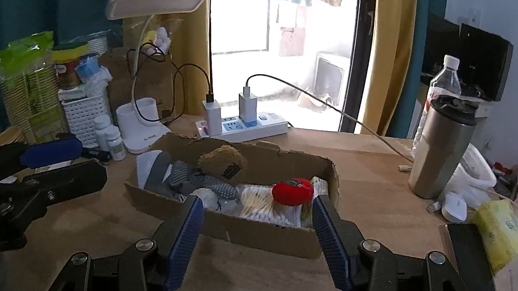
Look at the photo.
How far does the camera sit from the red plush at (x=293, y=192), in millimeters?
263mm
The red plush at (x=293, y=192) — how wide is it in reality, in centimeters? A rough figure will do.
3cm
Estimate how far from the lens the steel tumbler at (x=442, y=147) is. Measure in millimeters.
277mm
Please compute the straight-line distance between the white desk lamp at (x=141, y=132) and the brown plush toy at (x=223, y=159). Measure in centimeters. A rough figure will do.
25cm
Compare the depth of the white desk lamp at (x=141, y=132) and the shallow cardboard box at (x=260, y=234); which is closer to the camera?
The shallow cardboard box
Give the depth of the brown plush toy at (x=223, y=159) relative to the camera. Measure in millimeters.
315mm
